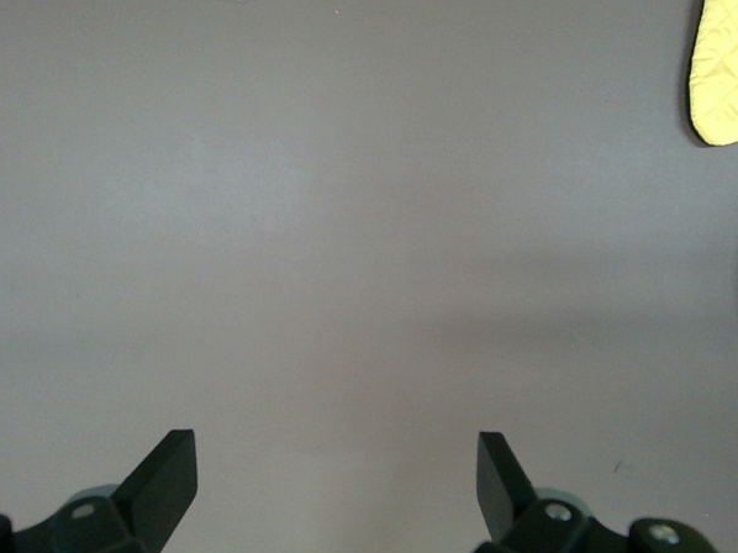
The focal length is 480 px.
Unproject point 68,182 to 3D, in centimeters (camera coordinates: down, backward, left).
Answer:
(-12.1, -60.5, 38.4)

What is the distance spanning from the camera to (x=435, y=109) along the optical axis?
58.0cm

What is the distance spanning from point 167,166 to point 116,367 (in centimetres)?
27.6

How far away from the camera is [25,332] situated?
2.073ft

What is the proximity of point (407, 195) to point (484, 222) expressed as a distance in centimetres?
10.1

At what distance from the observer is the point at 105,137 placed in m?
0.60

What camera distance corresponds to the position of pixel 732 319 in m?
0.60

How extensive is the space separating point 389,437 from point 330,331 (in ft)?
0.54

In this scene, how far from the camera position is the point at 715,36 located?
1.790 ft

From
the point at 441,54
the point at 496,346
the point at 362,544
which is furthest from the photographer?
the point at 362,544

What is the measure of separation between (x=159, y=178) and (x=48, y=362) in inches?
11.59

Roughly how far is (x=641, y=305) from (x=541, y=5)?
1.264ft

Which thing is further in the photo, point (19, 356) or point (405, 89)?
point (19, 356)

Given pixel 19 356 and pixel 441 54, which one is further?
pixel 19 356

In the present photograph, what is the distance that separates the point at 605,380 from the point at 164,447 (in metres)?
0.61

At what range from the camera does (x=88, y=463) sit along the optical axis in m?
0.65

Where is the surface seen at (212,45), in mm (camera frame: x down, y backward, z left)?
(-282, -579, 190)

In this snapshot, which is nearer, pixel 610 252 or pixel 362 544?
pixel 610 252

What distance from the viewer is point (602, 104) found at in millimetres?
574

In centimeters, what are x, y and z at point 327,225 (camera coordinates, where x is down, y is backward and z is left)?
(-6.4, -59.7, 5.2)

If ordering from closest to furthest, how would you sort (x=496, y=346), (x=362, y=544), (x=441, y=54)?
(x=441, y=54) → (x=496, y=346) → (x=362, y=544)

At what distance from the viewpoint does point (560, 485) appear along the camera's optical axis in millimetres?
636

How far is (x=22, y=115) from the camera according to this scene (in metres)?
0.60
